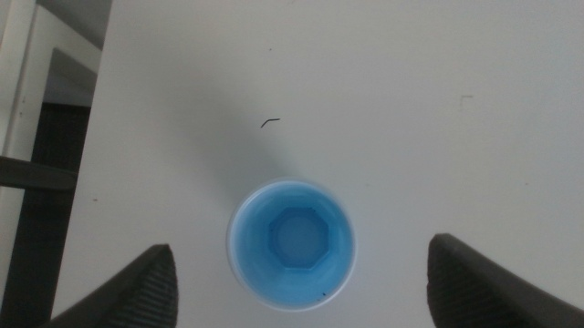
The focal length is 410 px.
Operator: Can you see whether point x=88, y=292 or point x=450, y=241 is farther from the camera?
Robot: point x=88, y=292
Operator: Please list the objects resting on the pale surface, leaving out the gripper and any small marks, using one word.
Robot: Cup
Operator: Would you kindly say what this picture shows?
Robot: A round, light blue cup-like object sits on a pale surface, with two dark gripper fingers at the bottom of the view.
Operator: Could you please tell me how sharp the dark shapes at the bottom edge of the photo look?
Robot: The dark shapes at the bottom edge look blurry and out of focus.
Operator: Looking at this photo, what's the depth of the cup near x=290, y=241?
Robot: roughly 30.7 centimeters
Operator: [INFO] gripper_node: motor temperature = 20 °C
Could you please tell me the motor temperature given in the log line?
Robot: The motor temperature in the log line is 20 °C.
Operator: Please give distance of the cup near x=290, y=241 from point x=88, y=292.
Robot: roughly 15.7 centimeters
